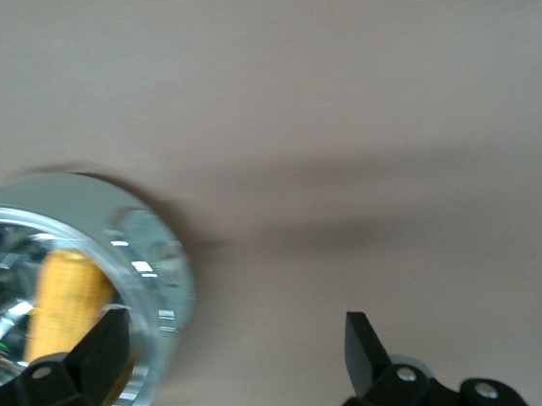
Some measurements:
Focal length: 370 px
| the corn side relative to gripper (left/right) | left |
